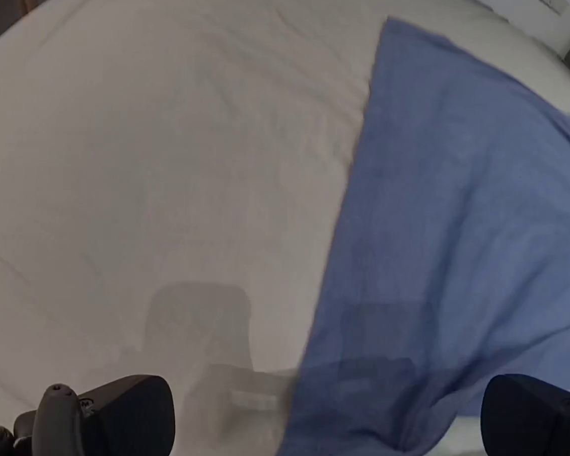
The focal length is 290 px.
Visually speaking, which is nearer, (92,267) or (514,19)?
(92,267)

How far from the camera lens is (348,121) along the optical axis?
0.22 m

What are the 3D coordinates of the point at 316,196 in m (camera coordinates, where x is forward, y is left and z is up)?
(0.182, -0.020, 0.020)

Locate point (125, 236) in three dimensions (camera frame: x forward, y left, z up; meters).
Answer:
(0.160, 0.098, -0.004)

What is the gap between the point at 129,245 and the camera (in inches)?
6.19

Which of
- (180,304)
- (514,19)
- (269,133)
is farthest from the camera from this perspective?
(514,19)

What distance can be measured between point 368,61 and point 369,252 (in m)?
0.23

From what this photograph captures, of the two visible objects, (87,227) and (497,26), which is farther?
(497,26)

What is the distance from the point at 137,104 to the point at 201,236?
0.453ft

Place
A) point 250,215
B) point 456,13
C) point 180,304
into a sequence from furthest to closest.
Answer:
point 456,13 → point 250,215 → point 180,304

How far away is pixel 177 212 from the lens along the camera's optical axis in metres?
0.17

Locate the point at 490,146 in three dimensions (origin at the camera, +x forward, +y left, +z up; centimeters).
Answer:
(23.4, -20.7, 8.8)

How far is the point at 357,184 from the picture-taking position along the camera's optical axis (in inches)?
7.59

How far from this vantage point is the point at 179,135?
195 mm

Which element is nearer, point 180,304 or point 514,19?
point 180,304

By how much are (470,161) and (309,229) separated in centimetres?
17.1

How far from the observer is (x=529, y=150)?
245mm

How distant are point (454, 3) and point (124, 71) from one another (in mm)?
959

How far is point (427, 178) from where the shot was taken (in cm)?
20.4

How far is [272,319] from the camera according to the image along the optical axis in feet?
0.48

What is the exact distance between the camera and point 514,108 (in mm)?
290

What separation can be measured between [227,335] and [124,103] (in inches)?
7.92

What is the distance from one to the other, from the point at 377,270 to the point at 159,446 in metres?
0.15
